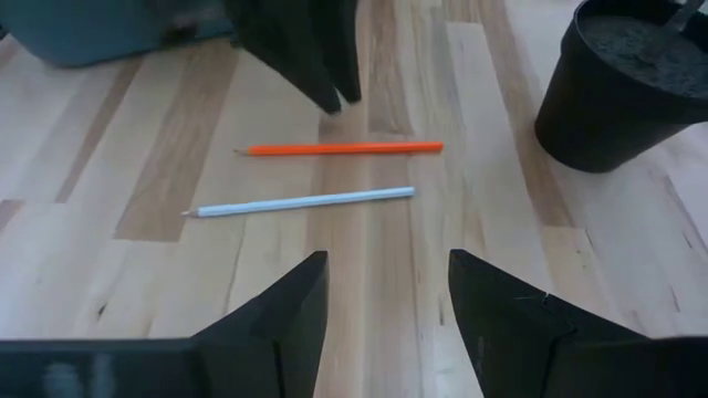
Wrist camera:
- if the hand moves 40 centimetres straight ahead, does it still fall short of the white pencil near x=394, y=192
(Y/N)
= N
- which way to nudge the arm for the white pencil near x=394, y=192, left or right
= right
- How much do the fingers need to go left or right to get in line with the orange-red pencil near x=357, y=147? Answer in cm.
= left by 0.9
- Quick check: fingertips to the orange-red pencil near x=357, y=147, along the approach axis, how far? Answer in cm. Number only.
= 20.4
